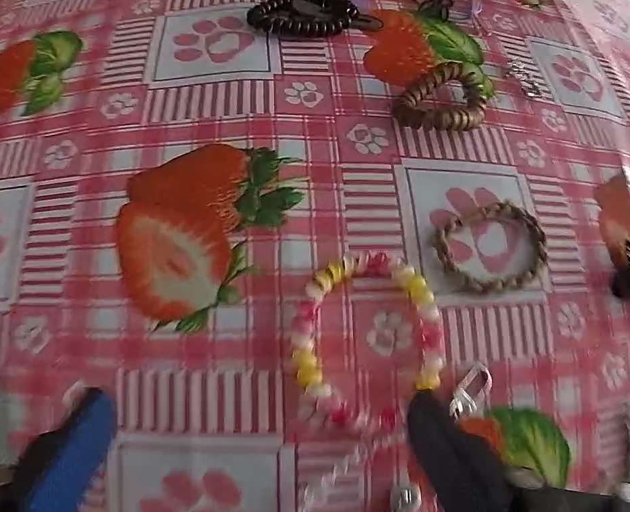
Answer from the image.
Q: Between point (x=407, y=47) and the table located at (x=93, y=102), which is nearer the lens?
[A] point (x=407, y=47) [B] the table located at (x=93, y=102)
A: B
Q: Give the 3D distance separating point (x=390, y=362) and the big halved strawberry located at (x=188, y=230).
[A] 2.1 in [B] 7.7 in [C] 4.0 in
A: C
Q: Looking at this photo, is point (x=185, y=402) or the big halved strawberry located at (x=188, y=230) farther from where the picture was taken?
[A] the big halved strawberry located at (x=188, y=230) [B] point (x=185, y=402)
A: A
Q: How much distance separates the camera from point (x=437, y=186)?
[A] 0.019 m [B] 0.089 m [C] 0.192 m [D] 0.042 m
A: C
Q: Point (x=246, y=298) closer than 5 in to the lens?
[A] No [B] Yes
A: A
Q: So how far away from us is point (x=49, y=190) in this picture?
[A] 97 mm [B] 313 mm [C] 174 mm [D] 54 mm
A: C
